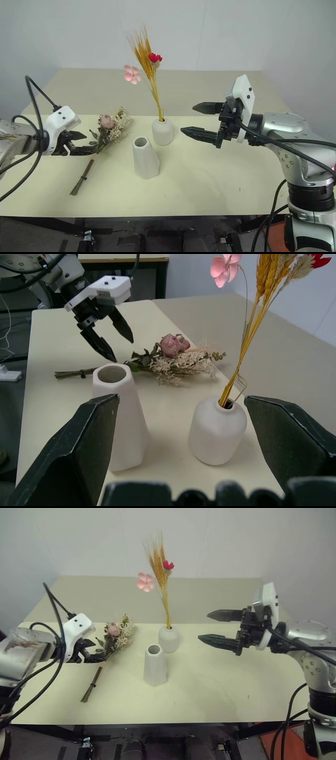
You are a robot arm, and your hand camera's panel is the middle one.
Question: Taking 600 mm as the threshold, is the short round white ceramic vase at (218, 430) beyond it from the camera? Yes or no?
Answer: no

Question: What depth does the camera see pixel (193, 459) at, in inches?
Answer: 12.2 in or so.

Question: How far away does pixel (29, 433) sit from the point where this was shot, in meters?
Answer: Depth: 0.318 m.

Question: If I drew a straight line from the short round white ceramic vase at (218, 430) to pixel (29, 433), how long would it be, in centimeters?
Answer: Roughly 28.7 cm in a straight line.

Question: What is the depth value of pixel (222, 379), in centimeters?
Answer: It's roughly 46.0 cm from the lens.

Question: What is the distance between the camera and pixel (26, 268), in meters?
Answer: The depth is 0.281 m.

